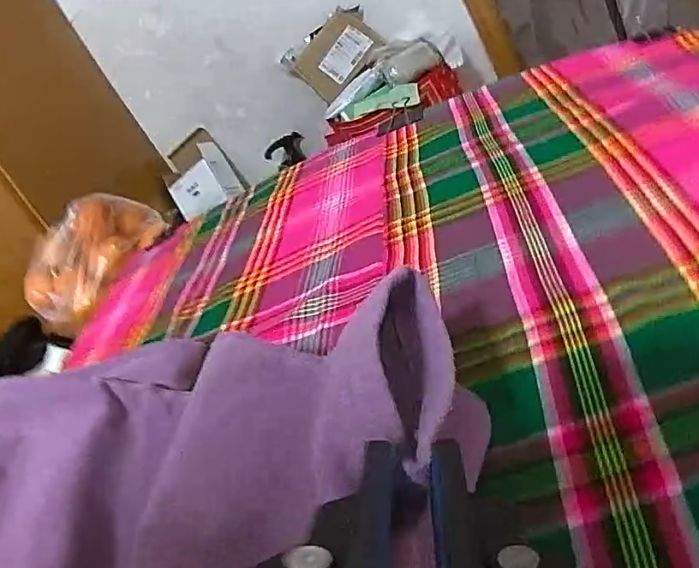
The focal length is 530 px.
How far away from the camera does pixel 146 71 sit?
1339 mm

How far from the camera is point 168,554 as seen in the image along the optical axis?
168mm

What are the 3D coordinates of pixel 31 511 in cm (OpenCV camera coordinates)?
(-16.9, 11.2, 21.8)

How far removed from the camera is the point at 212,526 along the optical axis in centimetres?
17.7

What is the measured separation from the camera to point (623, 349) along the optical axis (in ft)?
0.612

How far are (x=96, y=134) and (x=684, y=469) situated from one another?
4.674ft

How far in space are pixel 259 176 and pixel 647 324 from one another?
141.3 centimetres

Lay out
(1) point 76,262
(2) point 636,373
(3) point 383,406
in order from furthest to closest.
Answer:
1. (1) point 76,262
2. (2) point 636,373
3. (3) point 383,406

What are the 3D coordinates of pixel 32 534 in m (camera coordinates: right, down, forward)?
(-0.162, 0.118, 0.204)

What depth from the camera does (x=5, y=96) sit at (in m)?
0.952

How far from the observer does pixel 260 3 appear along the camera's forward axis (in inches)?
48.09

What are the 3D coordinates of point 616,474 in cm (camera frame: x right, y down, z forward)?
(8.8, 6.3, 15.1)

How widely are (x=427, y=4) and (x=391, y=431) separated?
1.306 metres

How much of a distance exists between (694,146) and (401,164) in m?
0.234

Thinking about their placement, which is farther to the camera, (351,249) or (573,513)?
(351,249)

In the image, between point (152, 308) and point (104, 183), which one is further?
point (104, 183)

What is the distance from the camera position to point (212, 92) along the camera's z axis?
1377 millimetres

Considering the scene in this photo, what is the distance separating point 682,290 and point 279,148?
1.327m

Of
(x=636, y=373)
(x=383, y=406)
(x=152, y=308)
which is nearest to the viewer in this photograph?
(x=383, y=406)

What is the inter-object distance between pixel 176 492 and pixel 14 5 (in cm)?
142.1

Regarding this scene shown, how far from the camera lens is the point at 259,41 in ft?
4.215

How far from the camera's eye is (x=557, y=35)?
1.422 metres

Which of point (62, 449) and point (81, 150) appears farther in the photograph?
point (81, 150)
